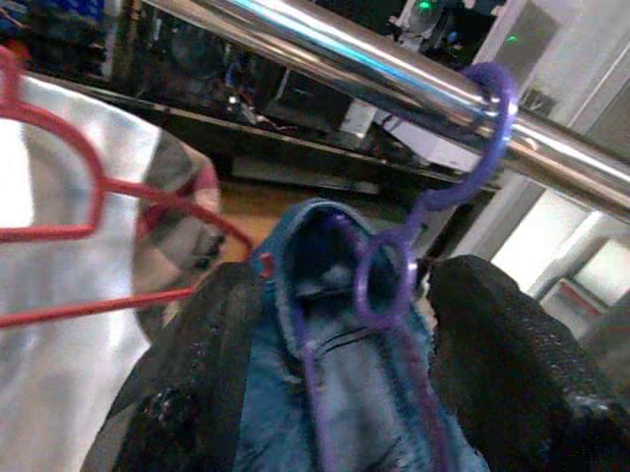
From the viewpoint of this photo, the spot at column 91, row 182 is 9.6 inches away.
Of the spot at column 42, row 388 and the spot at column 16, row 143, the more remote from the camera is the spot at column 42, row 388.
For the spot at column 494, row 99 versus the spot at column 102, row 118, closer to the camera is the spot at column 494, row 99.
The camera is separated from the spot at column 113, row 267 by 11.9 inches.
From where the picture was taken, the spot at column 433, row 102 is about 5.2 inches away.
